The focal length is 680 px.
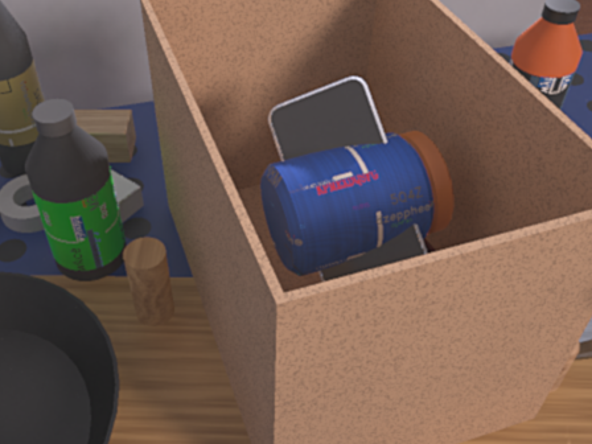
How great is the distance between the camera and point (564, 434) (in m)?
0.505

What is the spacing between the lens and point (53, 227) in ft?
1.757

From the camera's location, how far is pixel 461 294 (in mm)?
350

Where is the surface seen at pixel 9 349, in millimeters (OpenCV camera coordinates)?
(-228, 102, 525)

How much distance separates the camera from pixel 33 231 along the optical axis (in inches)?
24.40

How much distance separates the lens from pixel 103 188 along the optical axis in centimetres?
52.7

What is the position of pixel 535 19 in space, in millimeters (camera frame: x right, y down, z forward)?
(363, -310, 1067)

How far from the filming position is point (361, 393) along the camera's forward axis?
0.388 m

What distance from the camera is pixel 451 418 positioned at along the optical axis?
1.505 feet

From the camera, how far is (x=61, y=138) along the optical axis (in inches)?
19.34

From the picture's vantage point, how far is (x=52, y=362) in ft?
1.703

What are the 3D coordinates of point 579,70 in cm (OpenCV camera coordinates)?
(33.0, -17.8, 82.8)
